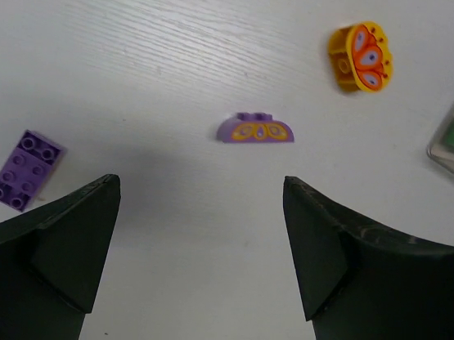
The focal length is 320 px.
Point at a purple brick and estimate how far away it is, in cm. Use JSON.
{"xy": [34, 156], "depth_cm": 25.5}
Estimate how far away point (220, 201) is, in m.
0.313
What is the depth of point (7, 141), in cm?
26.6
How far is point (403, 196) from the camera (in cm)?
35.4
